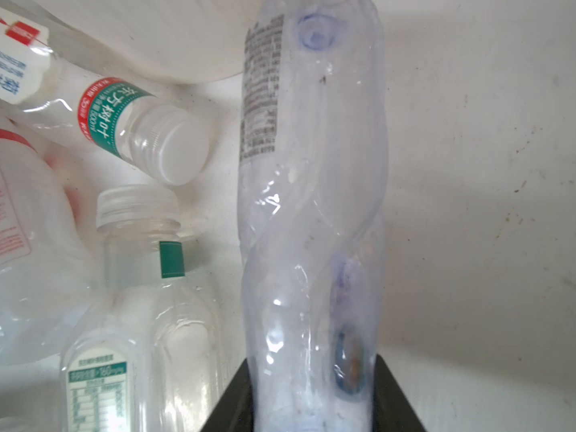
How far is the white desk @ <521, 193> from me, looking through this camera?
136 mm
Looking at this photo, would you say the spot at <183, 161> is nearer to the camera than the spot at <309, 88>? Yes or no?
No
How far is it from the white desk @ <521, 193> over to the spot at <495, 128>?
37 mm
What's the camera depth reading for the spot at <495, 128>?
144 mm
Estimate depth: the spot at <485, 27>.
153 mm
